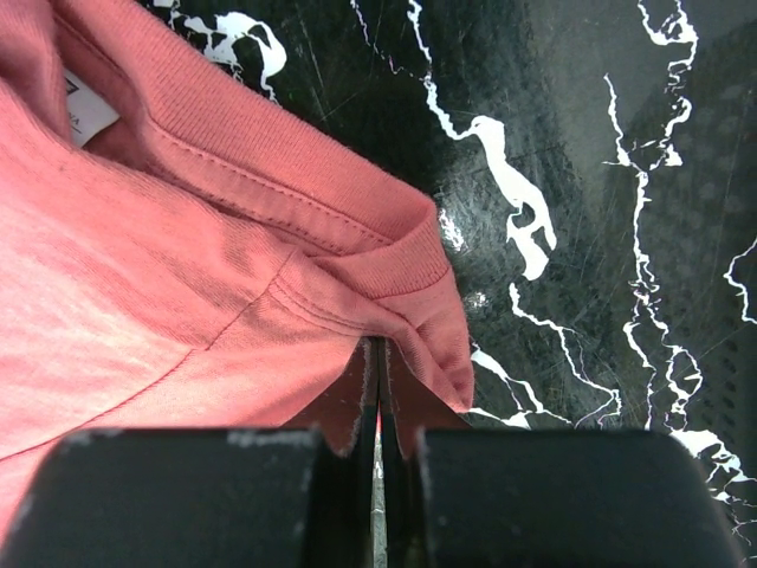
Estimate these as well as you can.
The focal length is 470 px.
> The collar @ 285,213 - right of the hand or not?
No
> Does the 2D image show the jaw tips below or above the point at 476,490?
Above
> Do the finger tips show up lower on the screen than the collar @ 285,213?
Yes
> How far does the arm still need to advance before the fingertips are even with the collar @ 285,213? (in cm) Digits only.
1
